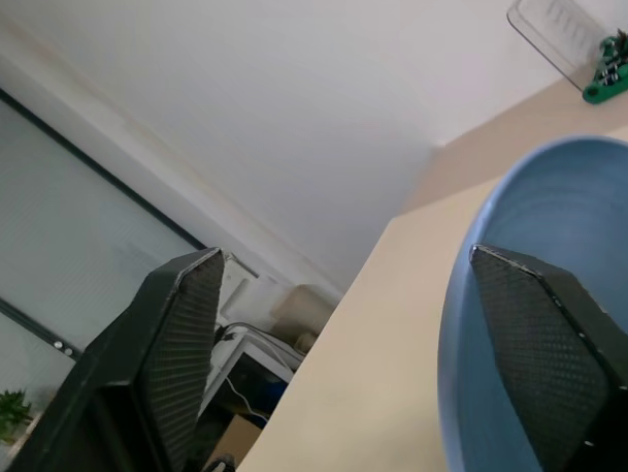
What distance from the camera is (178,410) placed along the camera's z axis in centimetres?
6.8

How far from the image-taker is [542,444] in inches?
2.85

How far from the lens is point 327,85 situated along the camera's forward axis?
2.835ft

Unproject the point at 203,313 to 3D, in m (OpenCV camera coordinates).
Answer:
(-0.023, 0.016, 0.086)

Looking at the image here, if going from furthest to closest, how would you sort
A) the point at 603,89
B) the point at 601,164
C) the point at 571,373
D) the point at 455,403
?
the point at 603,89 → the point at 601,164 → the point at 455,403 → the point at 571,373

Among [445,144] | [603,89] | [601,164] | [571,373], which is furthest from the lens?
[445,144]

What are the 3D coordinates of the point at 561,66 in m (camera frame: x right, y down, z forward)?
(0.346, -0.236, 0.569)

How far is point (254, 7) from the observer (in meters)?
0.804

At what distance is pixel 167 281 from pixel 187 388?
0.064ft

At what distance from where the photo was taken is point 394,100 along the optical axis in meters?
0.816

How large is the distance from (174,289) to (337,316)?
2.275ft

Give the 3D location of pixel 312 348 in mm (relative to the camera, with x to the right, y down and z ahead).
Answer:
(-2, 205, 742)

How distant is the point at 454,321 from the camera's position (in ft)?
0.330

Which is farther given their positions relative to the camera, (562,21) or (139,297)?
(562,21)

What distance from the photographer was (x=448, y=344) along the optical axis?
99 mm

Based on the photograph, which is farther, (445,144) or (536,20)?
(445,144)

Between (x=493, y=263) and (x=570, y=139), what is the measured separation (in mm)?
78

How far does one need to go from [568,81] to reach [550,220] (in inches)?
22.94

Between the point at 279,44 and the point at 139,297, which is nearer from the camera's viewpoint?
the point at 139,297

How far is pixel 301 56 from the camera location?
0.839 metres

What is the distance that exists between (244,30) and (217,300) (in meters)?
0.894

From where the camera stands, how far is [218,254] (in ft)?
0.318

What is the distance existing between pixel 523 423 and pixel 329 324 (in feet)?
2.257
